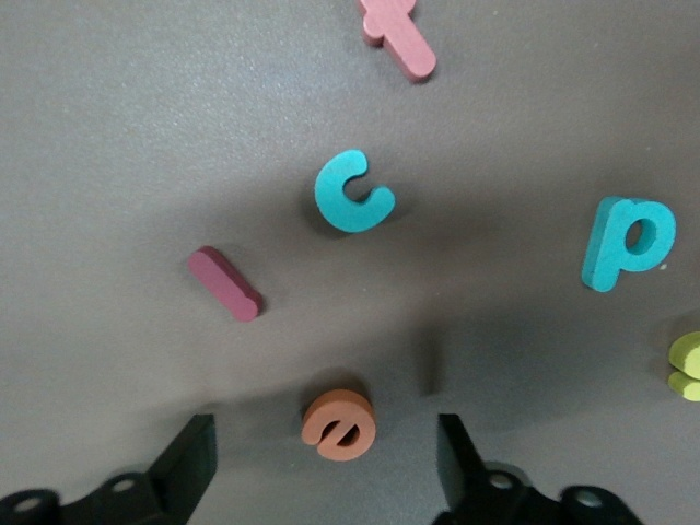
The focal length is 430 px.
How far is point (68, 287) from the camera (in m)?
0.140
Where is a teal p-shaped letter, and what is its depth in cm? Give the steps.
Pixel: (608, 254)
Endpoints: (591, 237), (665, 256)
Span in the image = √((665 − 591)² + (256 − 237)²) = 76 px
True span ≈ 2.4 cm
Distance = focal length × true span / span in the image = 430 × 2.4 / 76 = 13.6 cm
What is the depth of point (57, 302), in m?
0.141
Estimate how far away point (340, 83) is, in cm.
12.8
